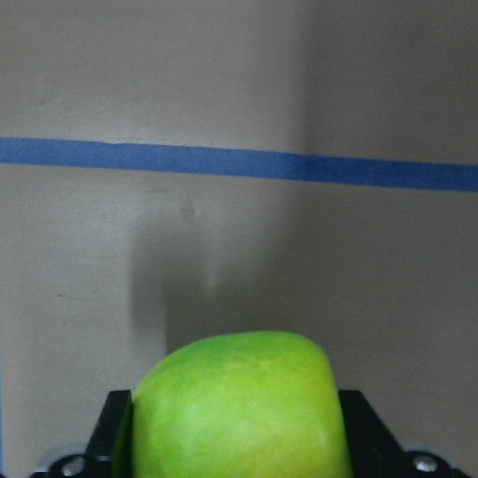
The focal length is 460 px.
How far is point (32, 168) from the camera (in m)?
0.18
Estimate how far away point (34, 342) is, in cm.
19.8
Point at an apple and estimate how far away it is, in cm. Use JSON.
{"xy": [236, 405], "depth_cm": 13.5}
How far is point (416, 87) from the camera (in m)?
0.17
